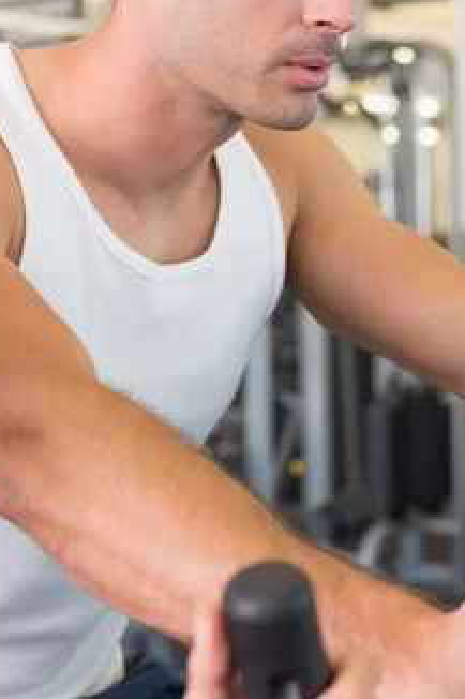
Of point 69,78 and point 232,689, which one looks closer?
point 232,689

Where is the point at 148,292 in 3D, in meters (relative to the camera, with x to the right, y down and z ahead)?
(-0.07, -0.04, 1.30)

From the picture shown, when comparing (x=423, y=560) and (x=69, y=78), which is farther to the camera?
(x=423, y=560)

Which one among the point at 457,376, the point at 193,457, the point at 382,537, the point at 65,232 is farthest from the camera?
the point at 382,537

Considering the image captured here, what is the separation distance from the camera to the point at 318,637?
22.2 inches

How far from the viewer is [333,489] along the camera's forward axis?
561 cm

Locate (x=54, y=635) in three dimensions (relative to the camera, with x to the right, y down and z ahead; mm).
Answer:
(-135, 218, 1274)

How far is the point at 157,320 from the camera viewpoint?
4.30 feet

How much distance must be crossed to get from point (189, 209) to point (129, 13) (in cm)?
17

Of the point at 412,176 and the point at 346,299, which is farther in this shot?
the point at 412,176

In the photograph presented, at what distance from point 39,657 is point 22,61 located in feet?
1.55

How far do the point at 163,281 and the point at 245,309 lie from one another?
0.12 metres

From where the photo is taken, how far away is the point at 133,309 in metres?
1.29

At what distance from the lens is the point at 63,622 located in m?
1.27

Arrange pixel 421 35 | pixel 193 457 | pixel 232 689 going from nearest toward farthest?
pixel 232 689
pixel 193 457
pixel 421 35

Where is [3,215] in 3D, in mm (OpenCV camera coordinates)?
(-164, -96, 1198)

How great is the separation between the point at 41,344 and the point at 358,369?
4.70 m

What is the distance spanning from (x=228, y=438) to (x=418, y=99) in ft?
5.03

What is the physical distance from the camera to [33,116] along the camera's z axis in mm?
1281

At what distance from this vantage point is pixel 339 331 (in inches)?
61.5

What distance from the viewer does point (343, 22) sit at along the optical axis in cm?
121

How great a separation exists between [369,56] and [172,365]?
452cm

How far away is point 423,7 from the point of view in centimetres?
1213
